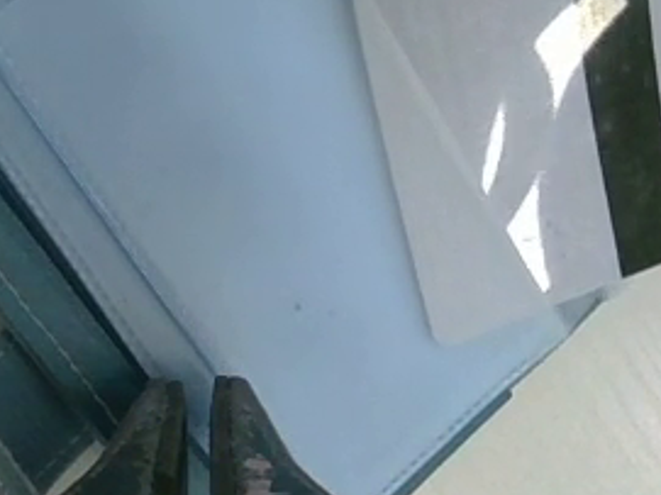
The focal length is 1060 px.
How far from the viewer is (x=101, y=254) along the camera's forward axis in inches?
5.51

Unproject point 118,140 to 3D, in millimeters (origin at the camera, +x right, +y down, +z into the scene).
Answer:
(-29, -15, 141)

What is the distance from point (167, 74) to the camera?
0.14 meters

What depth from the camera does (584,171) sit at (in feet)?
0.58

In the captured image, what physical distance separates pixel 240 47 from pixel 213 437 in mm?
57

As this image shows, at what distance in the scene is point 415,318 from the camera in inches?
6.47

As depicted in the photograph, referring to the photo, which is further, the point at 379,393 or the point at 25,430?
the point at 379,393

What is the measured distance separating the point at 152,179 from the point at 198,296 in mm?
18

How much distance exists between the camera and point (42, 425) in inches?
5.59

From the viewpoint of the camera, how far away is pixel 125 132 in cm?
14.2

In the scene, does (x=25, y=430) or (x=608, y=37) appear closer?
(x=25, y=430)

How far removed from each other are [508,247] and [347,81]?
0.125 ft

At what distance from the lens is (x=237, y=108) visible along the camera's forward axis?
0.490ft

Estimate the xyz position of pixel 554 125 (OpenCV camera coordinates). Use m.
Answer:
(0.035, -0.019, 0.172)

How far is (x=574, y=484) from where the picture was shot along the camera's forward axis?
0.626 feet

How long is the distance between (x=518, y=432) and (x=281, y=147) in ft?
0.23

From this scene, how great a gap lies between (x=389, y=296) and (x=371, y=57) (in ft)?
0.12

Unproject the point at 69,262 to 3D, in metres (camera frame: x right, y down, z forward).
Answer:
(-0.035, 0.002, 0.138)

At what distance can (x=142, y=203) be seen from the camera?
143 mm

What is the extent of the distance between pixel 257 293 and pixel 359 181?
0.02 m
